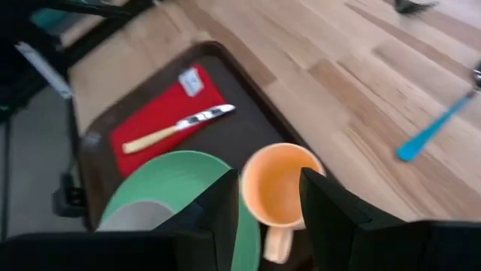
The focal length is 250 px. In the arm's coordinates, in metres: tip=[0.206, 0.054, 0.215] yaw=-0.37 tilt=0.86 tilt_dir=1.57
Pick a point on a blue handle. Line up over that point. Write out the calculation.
Blue handle: at (409, 150)
Spot straight below the gripper: (324, 222)
Offset right in the picture ≈ 0.111 m
Offset up in the picture ≈ 0.081 m
Picture right, in the arm's axes = (cos(yaw), sin(yaw)) = (cos(-0.37), sin(-0.37)) = (0.932, -0.362)
Picture up, in the arm's axes = (-sin(yaw), cos(yaw)) = (0.362, 0.932)
Move = offset right × picture right + offset up × picture up = 0.111 × (0.932, -0.362) + 0.081 × (0.362, 0.932) = (0.133, 0.035) m
Target = tip + move = (0.206, 0.054) + (0.133, 0.035) = (0.339, 0.089) m
Length of the move = √(0.133² + 0.035²) = 0.138 m
Lined up already (within 0.02 m)? 0.138 ≥ 0.02, so no
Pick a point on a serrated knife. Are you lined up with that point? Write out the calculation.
Serrated knife: at (131, 147)
Spot straight below the gripper: (324, 222)
Offset right in the picture ≈ -0.321 m
Offset up in the picture ≈ 0.138 m
Picture right, in the arm's axes = (cos(yaw), sin(yaw)) = (cos(-0.37), sin(-0.37)) = (0.932, -0.362)
Picture up, in the arm's axes = (-sin(yaw), cos(yaw)) = (0.362, 0.932)
Move = offset right × picture right + offset up × picture up = -0.321 × (0.932, -0.362) + 0.138 × (0.362, 0.932) = (-0.249, 0.245) m
Target = tip + move = (0.206, 0.054) + (-0.249, 0.245) = (-0.043, 0.299) m
Length of the move = √((-0.249)² + 0.245²) = 0.349 m
Lined up (within 0.02 m)? 0.349 ≥ 0.02, so no
